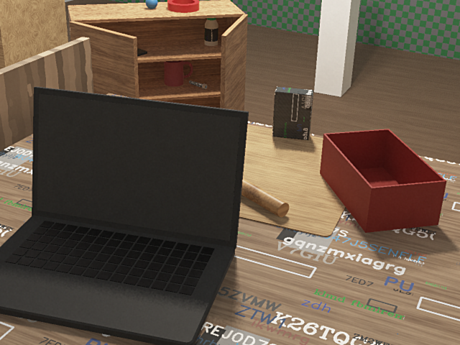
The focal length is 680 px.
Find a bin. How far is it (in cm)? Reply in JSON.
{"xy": [382, 169], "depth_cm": 120.5}
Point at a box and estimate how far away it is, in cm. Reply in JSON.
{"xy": [292, 113], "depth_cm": 130.1}
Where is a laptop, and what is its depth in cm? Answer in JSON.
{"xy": [126, 215], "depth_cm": 98.6}
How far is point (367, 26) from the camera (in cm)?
430.6
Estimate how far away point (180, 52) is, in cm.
223.8
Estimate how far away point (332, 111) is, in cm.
328.8
